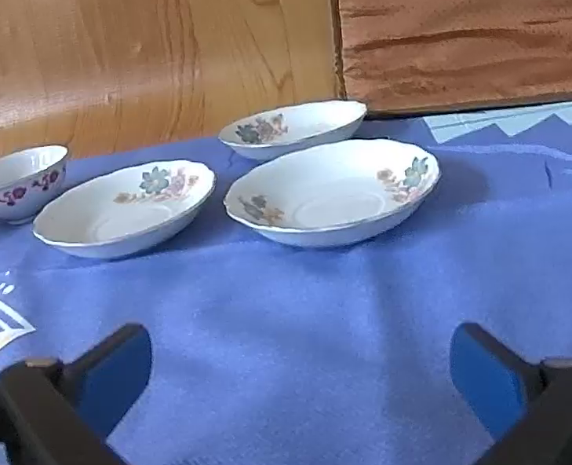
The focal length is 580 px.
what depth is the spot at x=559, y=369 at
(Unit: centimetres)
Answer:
Around 9.0 cm.
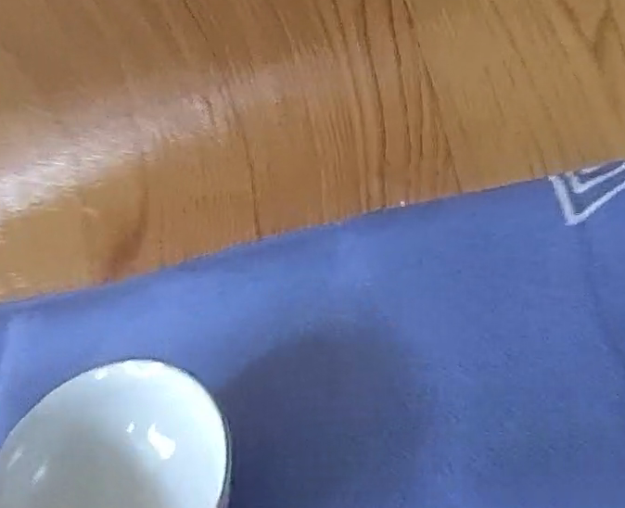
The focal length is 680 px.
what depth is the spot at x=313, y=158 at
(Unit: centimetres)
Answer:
Around 30.8 cm.
